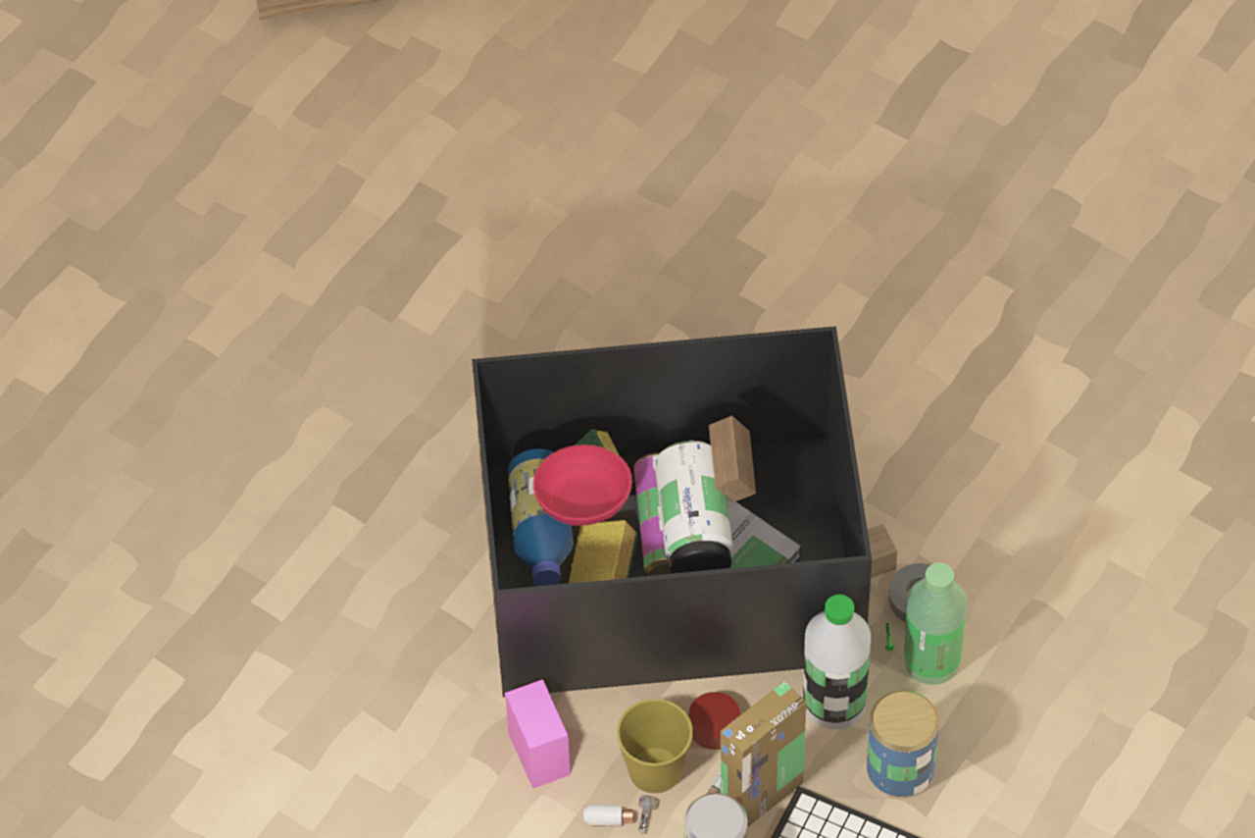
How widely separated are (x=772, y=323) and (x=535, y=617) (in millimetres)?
578

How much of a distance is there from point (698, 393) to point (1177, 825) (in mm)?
709

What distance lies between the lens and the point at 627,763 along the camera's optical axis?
4486 mm

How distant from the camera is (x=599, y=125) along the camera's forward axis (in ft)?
16.46

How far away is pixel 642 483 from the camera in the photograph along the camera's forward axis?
15.153 feet

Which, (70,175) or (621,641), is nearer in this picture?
(621,641)

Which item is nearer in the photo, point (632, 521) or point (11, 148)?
point (632, 521)

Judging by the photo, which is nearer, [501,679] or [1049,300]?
[501,679]

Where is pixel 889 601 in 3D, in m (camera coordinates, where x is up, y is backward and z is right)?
(-0.201, -4.641, 0.290)

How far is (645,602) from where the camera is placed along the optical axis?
445.1 centimetres

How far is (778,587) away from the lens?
14.609 ft

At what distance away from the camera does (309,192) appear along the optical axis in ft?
16.30

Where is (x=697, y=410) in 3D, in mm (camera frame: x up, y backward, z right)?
(9, -4692, 78)

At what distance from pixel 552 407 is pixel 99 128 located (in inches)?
29.20

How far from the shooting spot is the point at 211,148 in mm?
5007

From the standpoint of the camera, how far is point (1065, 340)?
4.84 m

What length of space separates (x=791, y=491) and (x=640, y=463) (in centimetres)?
20.0
